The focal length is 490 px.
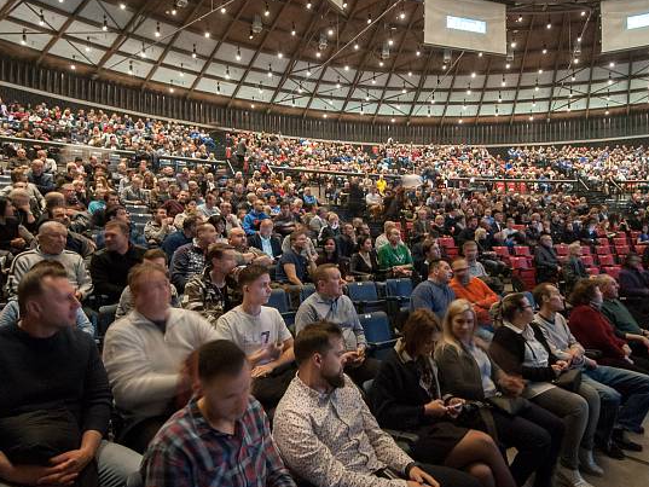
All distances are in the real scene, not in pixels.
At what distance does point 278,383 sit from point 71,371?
1054mm

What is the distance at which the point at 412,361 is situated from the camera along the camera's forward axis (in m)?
2.54

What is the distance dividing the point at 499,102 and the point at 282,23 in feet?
43.1

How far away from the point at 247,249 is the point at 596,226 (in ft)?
28.3

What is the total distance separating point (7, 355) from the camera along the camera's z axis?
190 cm

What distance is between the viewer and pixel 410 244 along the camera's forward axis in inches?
361

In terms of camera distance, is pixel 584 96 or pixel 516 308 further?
pixel 584 96

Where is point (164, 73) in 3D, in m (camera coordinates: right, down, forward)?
(-7.23, -7.88, 23.06)

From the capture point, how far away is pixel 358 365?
10.4 ft

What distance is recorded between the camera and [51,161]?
32.1ft

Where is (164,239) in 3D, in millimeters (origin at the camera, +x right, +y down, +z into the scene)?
(-1895, -52, 6118)

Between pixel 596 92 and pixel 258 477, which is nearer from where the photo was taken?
pixel 258 477

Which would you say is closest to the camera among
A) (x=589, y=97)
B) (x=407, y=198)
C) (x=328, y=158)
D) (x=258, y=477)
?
(x=258, y=477)

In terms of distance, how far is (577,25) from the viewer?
71.8ft

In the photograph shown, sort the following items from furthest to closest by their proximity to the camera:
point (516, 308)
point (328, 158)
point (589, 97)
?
point (589, 97) → point (328, 158) → point (516, 308)

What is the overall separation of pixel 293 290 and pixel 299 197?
22.0 feet

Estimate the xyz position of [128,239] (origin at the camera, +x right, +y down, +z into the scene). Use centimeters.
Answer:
(-164, -4, 433)

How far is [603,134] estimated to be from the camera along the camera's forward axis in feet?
81.1

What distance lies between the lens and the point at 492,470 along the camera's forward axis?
2.29 m

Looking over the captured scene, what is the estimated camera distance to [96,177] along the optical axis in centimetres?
962

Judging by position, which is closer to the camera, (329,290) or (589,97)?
(329,290)

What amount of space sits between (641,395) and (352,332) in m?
2.14

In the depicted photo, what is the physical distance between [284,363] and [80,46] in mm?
21796
